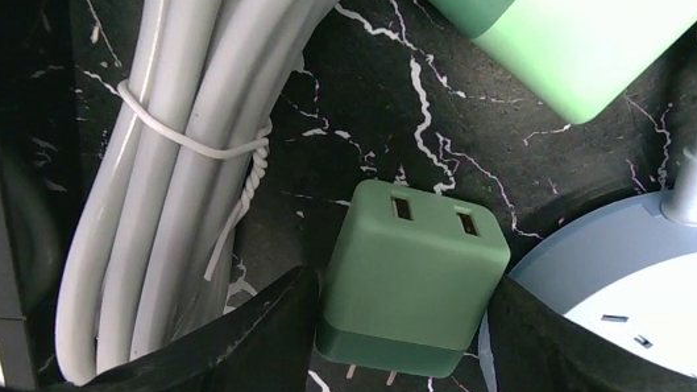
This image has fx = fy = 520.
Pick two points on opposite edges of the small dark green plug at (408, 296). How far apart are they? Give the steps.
Physical size ≈ 4.8 cm
Edges: (389, 370), (436, 194)
Apparent size = √((436 - 389)² + (370 - 194)²) = 182 px
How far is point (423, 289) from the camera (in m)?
0.12
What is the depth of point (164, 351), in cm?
8.5
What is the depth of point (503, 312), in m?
0.12
